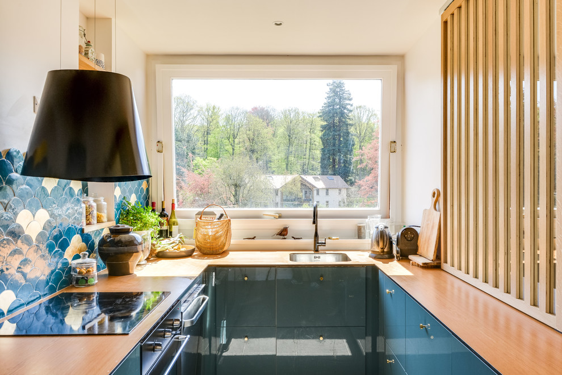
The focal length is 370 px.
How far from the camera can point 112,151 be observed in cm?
142

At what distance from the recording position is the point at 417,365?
1742mm

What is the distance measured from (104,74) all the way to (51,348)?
0.99 m

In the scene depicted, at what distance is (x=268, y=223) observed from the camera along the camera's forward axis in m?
3.18

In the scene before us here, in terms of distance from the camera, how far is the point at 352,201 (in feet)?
10.8

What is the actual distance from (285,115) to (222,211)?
1005 millimetres

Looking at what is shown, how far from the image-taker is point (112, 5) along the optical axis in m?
2.31

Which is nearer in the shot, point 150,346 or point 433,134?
point 150,346

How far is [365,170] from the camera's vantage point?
10.7 ft

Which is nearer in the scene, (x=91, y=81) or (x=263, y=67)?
(x=91, y=81)

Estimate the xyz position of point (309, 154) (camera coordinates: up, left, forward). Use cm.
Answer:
(29, -25, 328)

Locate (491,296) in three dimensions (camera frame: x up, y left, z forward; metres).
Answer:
(-0.52, -1.00, 1.78)

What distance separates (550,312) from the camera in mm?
1399

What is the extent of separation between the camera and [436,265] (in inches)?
94.0

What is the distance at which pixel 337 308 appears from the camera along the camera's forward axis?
2494 millimetres

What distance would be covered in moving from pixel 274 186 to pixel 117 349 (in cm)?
221

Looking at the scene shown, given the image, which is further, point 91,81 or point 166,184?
point 166,184

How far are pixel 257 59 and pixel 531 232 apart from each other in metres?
2.44

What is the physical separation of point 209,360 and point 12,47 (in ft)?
6.49

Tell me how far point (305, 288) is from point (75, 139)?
1695 mm

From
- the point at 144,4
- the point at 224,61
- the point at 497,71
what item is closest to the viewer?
the point at 497,71

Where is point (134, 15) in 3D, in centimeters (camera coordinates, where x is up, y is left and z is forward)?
(112, 96, 243)

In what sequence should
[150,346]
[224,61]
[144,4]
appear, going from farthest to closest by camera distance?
1. [224,61]
2. [144,4]
3. [150,346]
